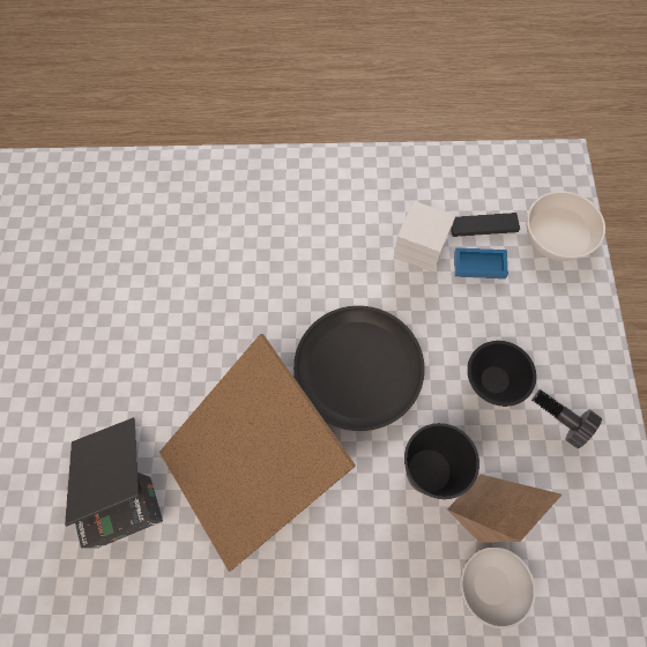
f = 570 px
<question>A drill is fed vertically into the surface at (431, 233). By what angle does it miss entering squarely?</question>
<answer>0°</answer>
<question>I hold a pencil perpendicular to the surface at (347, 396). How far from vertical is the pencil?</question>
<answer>0°</answer>
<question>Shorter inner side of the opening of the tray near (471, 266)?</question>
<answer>2.8 cm</answer>
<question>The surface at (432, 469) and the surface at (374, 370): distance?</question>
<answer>14.6 cm</answer>
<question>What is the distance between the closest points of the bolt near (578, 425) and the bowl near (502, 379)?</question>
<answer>0.7 cm</answer>
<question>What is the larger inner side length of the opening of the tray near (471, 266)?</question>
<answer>6.1 cm</answer>
